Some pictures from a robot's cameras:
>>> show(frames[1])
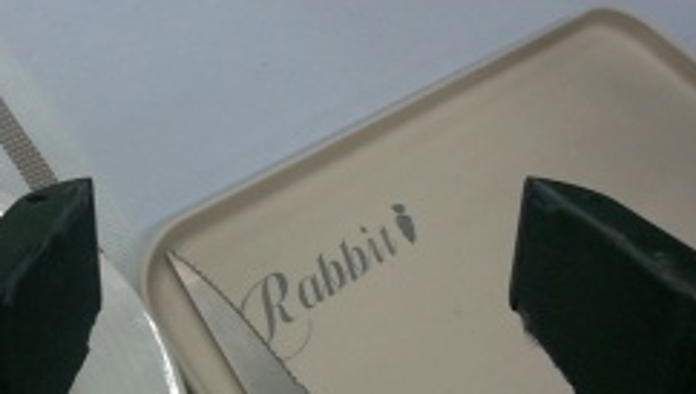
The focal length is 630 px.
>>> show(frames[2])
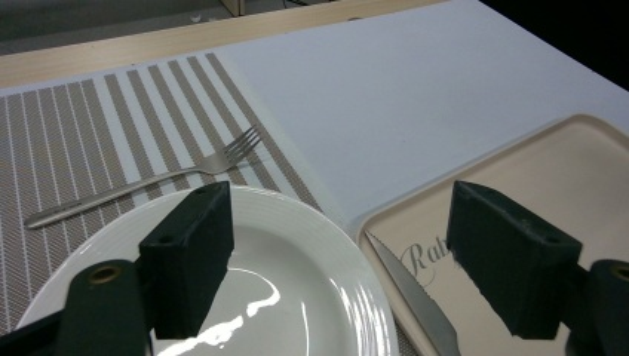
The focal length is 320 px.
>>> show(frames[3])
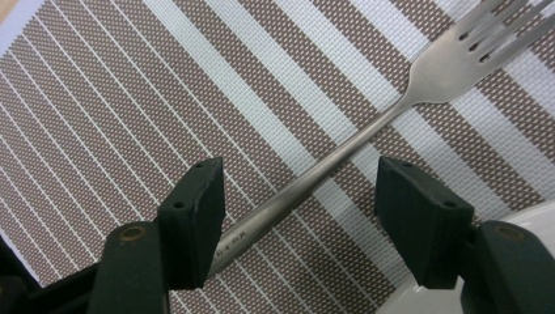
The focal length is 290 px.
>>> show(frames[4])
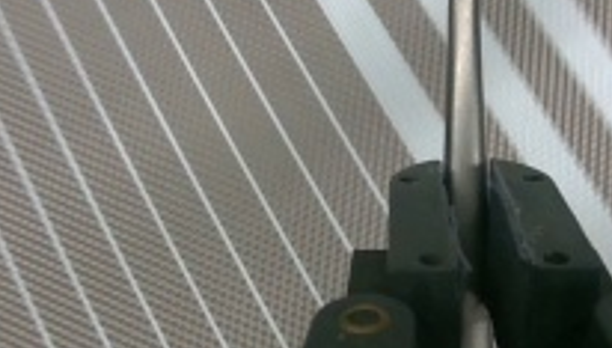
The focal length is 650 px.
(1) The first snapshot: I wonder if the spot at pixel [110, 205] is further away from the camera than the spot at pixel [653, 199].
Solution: no
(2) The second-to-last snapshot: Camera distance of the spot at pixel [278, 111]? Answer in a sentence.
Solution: That's 13.3cm.
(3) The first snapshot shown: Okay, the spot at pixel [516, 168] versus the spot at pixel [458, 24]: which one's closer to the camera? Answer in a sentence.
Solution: The spot at pixel [516, 168] is the nearer one.
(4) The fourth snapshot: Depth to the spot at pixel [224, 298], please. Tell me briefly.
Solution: About 16.7cm.
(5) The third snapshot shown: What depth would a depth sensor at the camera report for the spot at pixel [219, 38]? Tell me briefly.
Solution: 13.7cm or so.
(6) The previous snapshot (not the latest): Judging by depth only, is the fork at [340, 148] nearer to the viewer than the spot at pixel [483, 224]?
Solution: no
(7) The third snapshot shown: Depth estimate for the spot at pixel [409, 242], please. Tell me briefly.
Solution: Close to 7.8cm.
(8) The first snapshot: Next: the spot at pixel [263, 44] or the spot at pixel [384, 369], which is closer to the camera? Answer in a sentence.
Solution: That would be the spot at pixel [384, 369].
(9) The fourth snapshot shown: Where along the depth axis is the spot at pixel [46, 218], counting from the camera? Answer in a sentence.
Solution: That's 18.0cm.
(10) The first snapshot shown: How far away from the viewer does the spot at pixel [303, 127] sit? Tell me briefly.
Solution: About 31.0cm.
